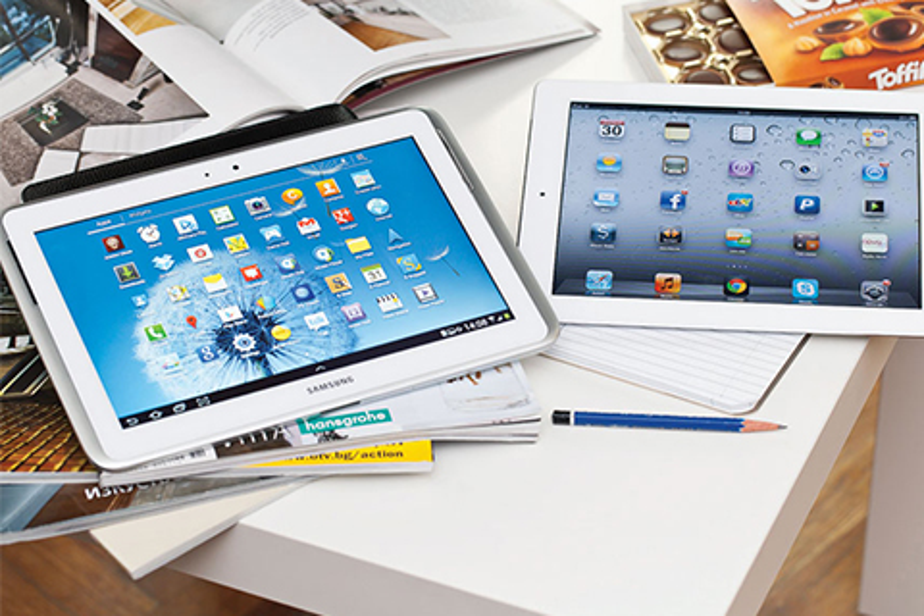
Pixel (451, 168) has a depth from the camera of 834mm.
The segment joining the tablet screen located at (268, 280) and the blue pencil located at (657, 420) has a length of 219mm.
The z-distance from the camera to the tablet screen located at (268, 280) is 792mm.
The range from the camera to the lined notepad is 807mm.
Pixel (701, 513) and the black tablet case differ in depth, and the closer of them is pixel (701, 513).
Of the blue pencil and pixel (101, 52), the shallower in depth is the blue pencil.
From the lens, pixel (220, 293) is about 784mm away.
